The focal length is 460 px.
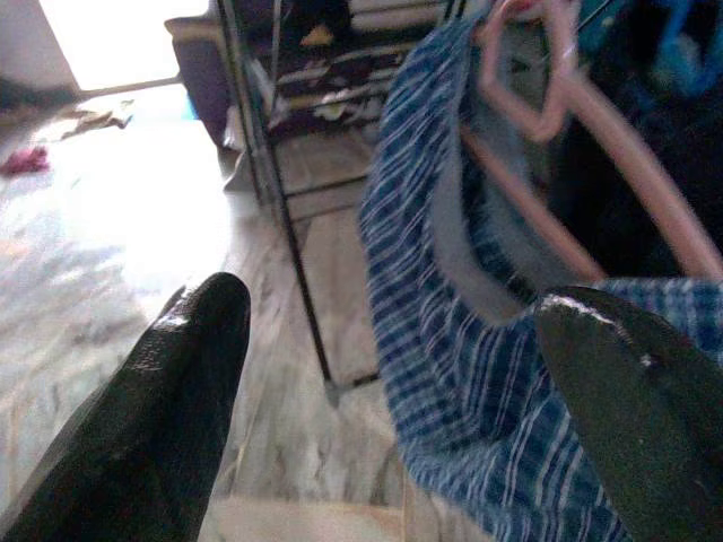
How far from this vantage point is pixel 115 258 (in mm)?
1323

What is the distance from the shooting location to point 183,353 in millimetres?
67

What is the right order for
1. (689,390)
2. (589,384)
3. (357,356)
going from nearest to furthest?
(689,390)
(589,384)
(357,356)

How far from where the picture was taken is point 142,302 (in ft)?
3.87

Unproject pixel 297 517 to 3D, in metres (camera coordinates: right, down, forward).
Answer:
(-0.125, 0.421, 0.790)

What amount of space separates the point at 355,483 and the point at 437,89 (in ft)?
2.40

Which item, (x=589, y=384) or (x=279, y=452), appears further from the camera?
(x=279, y=452)

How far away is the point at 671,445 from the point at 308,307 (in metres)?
0.81

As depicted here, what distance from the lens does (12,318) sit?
3.783 ft

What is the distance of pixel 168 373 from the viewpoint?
0.208ft

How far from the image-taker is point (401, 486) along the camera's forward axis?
825 millimetres

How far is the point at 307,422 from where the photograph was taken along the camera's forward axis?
91.4 cm

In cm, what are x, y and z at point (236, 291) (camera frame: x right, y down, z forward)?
(-2.6, 0.4, 8.9)

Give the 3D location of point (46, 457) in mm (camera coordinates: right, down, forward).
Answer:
(-39, 22, 55)

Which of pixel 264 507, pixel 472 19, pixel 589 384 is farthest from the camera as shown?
pixel 264 507

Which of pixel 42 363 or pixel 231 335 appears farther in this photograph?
pixel 42 363

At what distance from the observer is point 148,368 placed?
0.208 feet

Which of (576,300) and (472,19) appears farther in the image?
(472,19)

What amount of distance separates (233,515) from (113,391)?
86.3 centimetres

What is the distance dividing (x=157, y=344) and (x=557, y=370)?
0.247 feet

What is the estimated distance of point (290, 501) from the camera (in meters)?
0.81

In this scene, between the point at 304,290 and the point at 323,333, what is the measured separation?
24.6cm

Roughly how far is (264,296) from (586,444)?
3.724 feet
